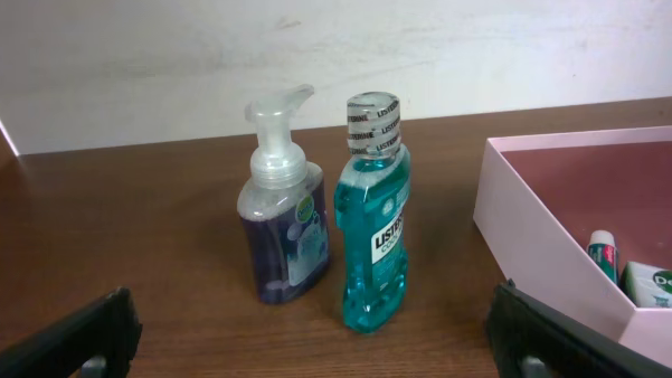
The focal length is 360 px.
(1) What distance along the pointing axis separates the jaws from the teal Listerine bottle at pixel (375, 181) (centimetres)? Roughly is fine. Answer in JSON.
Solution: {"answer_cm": 12}
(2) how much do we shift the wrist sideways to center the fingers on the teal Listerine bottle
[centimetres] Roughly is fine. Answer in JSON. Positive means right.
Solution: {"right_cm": 4}
